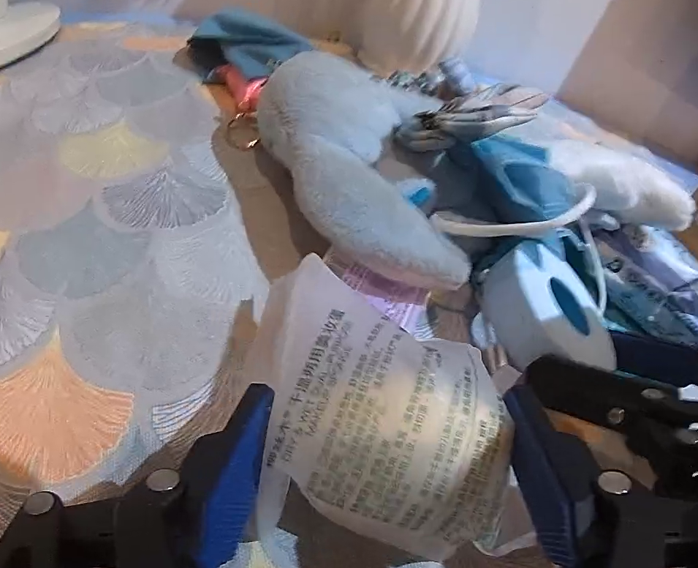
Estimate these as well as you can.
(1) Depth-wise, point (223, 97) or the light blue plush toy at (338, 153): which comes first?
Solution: The light blue plush toy at (338, 153)
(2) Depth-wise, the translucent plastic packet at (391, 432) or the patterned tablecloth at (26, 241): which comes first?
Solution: The translucent plastic packet
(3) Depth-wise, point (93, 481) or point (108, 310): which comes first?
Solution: Point (93, 481)
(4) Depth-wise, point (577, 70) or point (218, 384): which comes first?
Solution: Point (218, 384)
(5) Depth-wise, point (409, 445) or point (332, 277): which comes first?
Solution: Point (409, 445)
